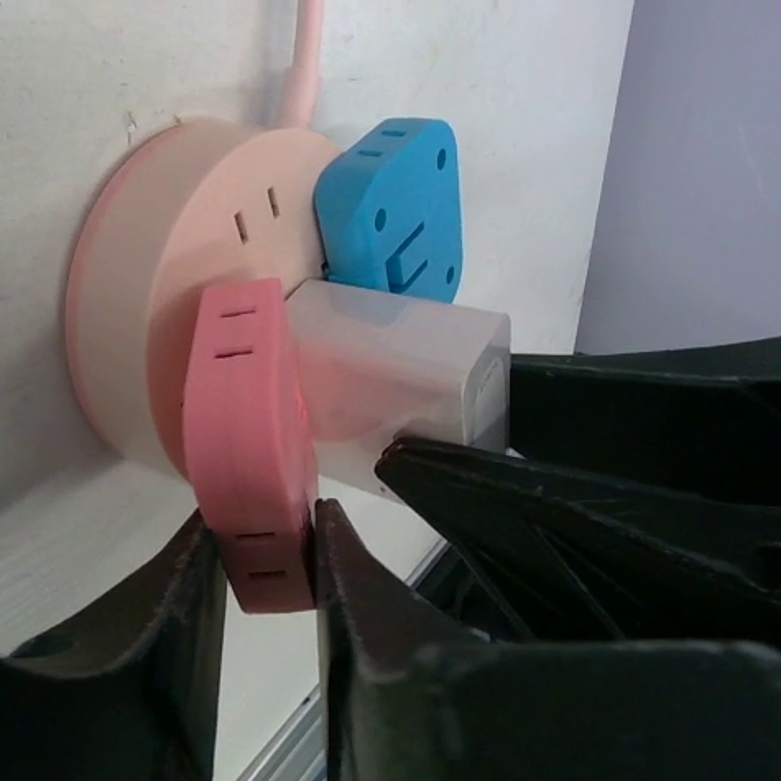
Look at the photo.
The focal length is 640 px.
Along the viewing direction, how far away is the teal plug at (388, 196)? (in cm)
Approx. 16.6 cm.
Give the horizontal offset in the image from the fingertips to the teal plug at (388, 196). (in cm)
2.9 cm right.
